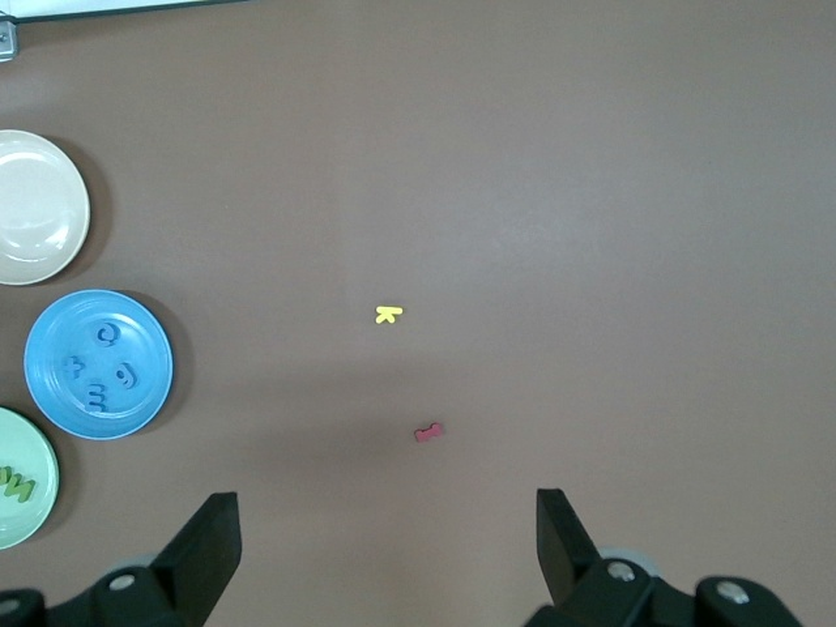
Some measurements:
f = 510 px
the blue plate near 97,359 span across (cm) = 19.7
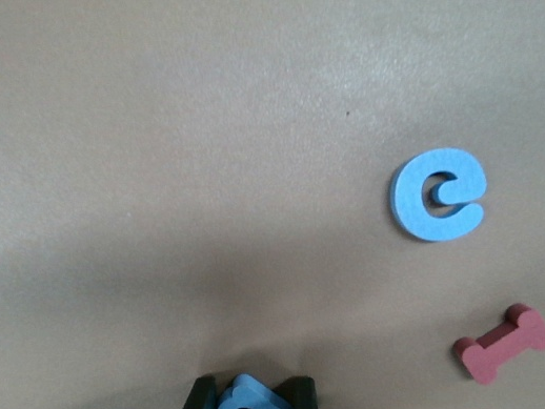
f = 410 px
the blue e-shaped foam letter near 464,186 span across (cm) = 3.1
